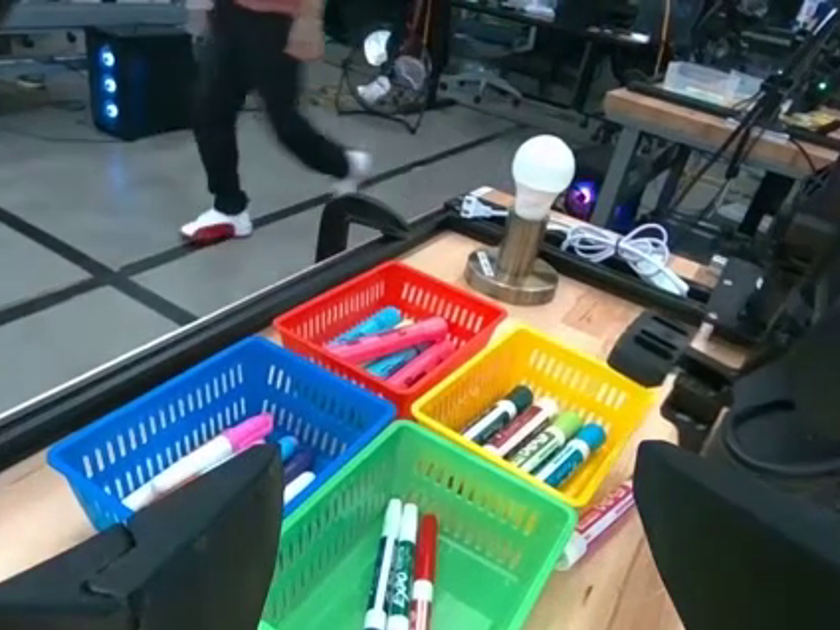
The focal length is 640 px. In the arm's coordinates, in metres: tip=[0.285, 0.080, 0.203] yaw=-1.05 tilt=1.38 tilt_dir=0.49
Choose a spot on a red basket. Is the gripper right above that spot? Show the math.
Red basket: pixel (393, 286)
Going straight down, the gripper lands: below the image
Error right in the image ≈ -0.004 m
Error up in the image ≈ 0.419 m
Image right, in the arm's axes = (cos(yaw), sin(yaw)) = (cos(-1.05), sin(-1.05)) = (0.498, -0.867)
Image up, in the arm's axes = (-sin(yaw), cos(yaw)) = (0.867, 0.498)
Move = error right × image right + error up × image up = -0.004 × (0.498, -0.867) + 0.419 × (0.867, 0.498) = (0.361, 0.212) m
New position = tip + move = (0.285, 0.080) + (0.361, 0.212) = (0.646, 0.292) m
Length of the move = √(0.361² + 0.212²) = 0.419 m
Lined up (within 0.02 m)? 0.419 ≥ 0.02, so no
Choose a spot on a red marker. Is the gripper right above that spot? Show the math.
Red marker: pixel (428, 537)
Going straight down, the gripper lands: below the image
Error right in the image ≈ 0.028 m
Error up in the image ≈ 0.177 m
Image right, in the arm's axes = (cos(yaw), sin(yaw)) = (cos(-1.05), sin(-1.05)) = (0.498, -0.867)
Image up, in the arm's axes = (-sin(yaw), cos(yaw)) = (0.867, 0.498)
Move = error right × image right + error up × image up = 0.028 × (0.498, -0.867) + 0.177 × (0.867, 0.498) = (0.167, 0.064) m
New position = tip + move = (0.285, 0.080) + (0.167, 0.064) = (0.452, 0.144) m
Length of the move = √(0.167² + 0.064²) = 0.179 m
Lined up (within 0.02 m)? 0.179 ≥ 0.02, so no
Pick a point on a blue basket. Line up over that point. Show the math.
Blue basket: pixel (256, 377)
Going straight down, the gripper lands: below the image
Error right in the image ≈ -0.089 m
Error up in the image ≈ 0.271 m
Image right, in the arm's axes = (cos(yaw), sin(yaw)) = (cos(-1.05), sin(-1.05)) = (0.498, -0.867)
Image up, in the arm's axes = (-sin(yaw), cos(yaw)) = (0.867, 0.498)
Move = error right × image right + error up × image up = -0.089 × (0.498, -0.867) + 0.271 × (0.867, 0.498) = (0.191, 0.212) m
New position = tip + move = (0.285, 0.080) + (0.191, 0.212) = (0.476, 0.292) m
Length of the move = √(0.191² + 0.212²) = 0.285 m
Lined up before moving (within 0.02 m)? 0.285 ≥ 0.02, so no
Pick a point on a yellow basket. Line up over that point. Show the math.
Yellow basket: pixel (525, 359)
Going straight down, the gripper lands: below the image
Error right in the image ≈ 0.103 m
Error up in the image ≈ 0.343 m
Image right, in the arm's axes = (cos(yaw), sin(yaw)) = (cos(-1.05), sin(-1.05)) = (0.498, -0.867)
Image up, in the arm's axes = (-sin(yaw), cos(yaw)) = (0.867, 0.498)
Move = error right × image right + error up × image up = 0.103 × (0.498, -0.867) + 0.343 × (0.867, 0.498) = (0.349, 0.082) m
New position = tip + move = (0.285, 0.080) + (0.349, 0.082) = (0.634, 0.162) m
Length of the move = √(0.349² + 0.082²) = 0.359 m
Lined up before moving (within 0.02 m)? 0.359 ≥ 0.02, so no
